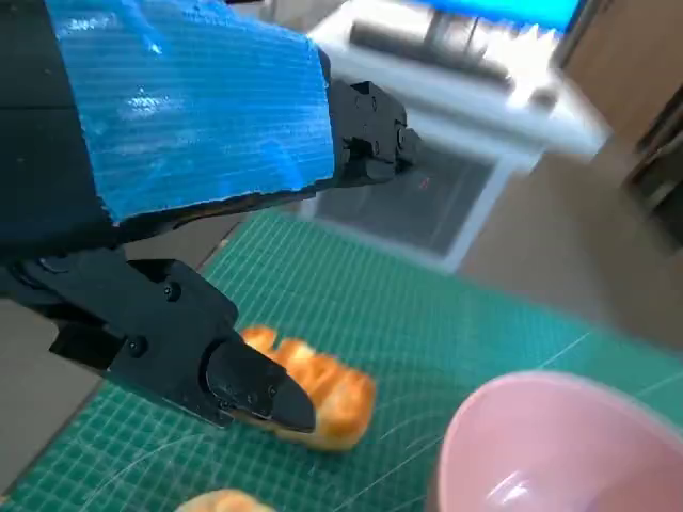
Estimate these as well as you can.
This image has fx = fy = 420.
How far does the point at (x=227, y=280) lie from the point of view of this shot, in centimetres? approximately 38.8 centimetres
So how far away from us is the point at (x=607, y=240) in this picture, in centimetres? approximately 200.1 centimetres
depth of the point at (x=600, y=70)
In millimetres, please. approximately 2459 millimetres
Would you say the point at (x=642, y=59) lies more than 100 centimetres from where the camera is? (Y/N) Y
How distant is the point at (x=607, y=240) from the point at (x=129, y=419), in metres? approximately 2.251 metres
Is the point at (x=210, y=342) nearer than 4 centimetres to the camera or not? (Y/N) N
